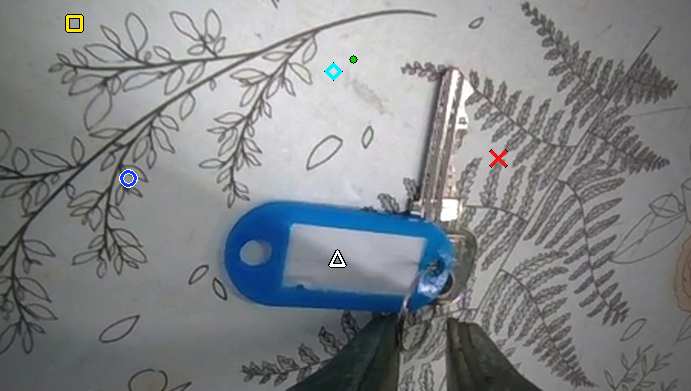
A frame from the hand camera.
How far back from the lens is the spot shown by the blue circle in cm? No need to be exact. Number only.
12

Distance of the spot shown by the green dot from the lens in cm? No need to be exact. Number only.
13

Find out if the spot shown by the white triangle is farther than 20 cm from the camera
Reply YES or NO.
NO

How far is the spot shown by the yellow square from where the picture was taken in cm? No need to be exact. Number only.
11

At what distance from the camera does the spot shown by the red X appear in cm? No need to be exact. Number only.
14

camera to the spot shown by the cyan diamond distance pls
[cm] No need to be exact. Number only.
13

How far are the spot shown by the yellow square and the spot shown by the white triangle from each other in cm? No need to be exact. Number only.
6

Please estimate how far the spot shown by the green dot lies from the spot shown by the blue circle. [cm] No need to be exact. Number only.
5

